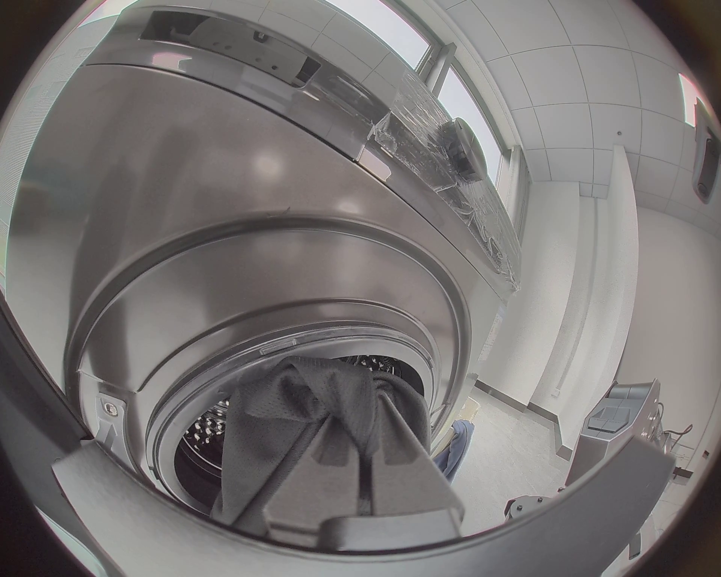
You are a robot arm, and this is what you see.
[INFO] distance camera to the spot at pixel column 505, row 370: 171.2 cm.
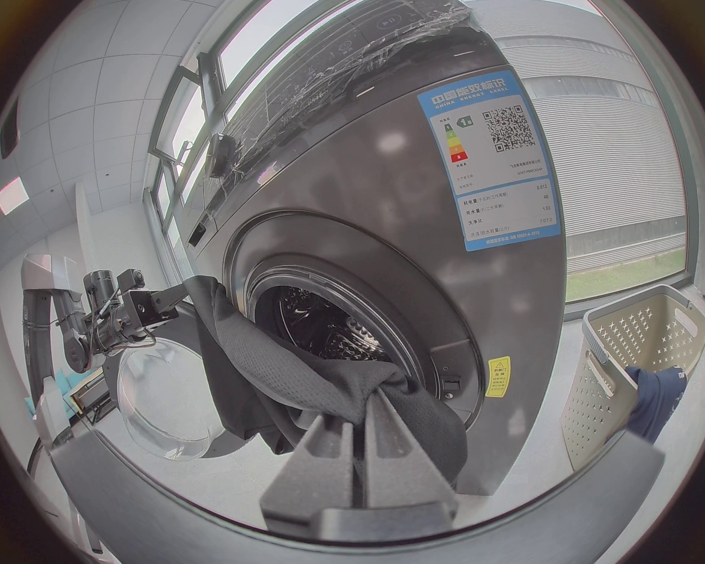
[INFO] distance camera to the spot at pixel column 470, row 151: 8.7 cm.
